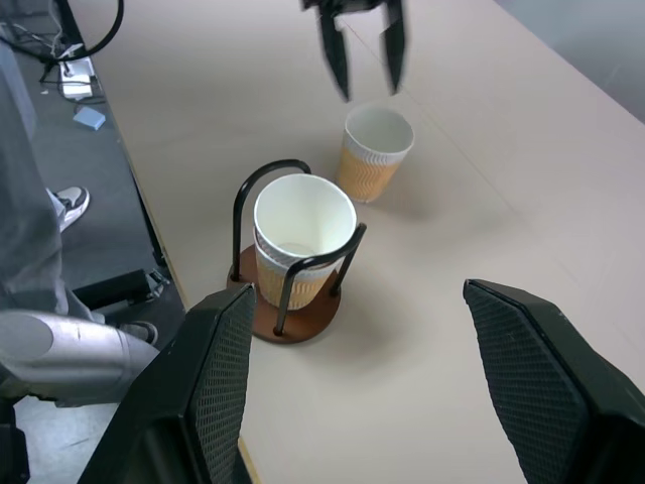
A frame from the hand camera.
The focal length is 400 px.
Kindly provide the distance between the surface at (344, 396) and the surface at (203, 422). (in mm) 282 mm or so.
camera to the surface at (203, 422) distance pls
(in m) 0.064 m.
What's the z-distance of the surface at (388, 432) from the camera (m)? The camera is 0.319 m from the surface at (388, 432).
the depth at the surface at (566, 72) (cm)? Close to 69.6 cm.
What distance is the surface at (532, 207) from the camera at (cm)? It's 49.1 cm away.
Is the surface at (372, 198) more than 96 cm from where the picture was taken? no
